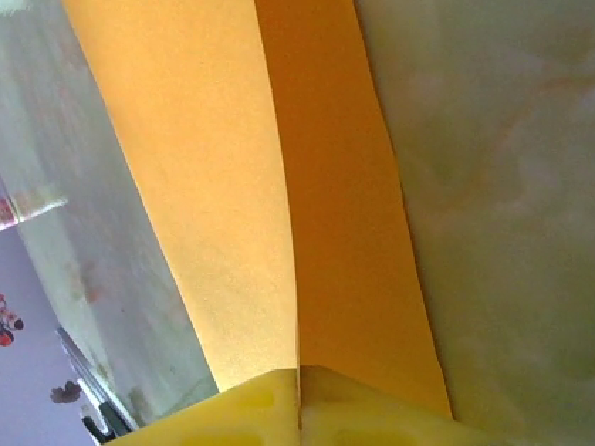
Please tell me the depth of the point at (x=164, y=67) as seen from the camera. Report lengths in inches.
About 4.6 in
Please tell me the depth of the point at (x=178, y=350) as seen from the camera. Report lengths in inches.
About 9.0 in
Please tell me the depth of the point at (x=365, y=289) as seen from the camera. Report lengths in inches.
About 3.4 in
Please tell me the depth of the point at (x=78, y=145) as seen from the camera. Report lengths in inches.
About 8.7 in
